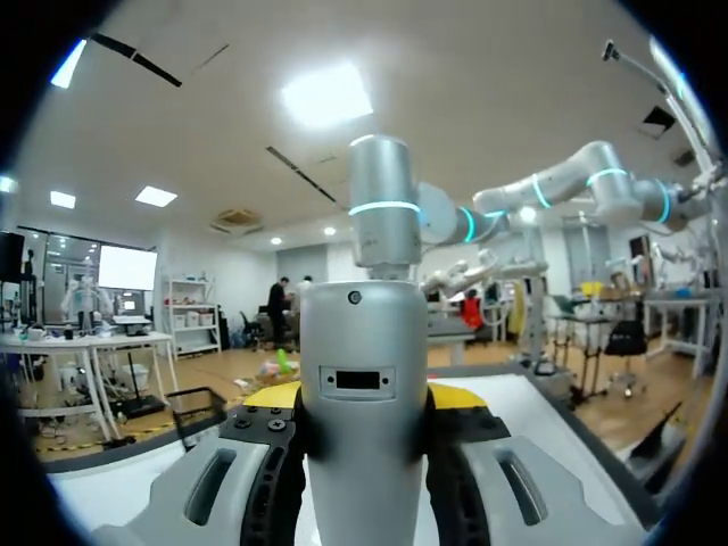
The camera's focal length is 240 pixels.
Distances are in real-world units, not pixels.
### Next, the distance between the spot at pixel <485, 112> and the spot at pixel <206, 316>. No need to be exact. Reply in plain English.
roughly 555cm

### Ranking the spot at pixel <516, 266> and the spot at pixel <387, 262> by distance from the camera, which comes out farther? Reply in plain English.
I think the spot at pixel <516, 266>.

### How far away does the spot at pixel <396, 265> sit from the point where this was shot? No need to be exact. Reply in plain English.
Estimated at 30cm.

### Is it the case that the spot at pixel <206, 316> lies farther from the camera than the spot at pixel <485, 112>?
yes

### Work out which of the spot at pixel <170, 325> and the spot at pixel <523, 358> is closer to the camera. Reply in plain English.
That's the spot at pixel <523, 358>.

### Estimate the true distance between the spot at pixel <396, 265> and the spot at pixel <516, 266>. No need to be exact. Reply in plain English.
Just about 179cm.

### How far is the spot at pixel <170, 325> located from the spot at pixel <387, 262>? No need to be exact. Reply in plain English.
Estimated: 486cm.

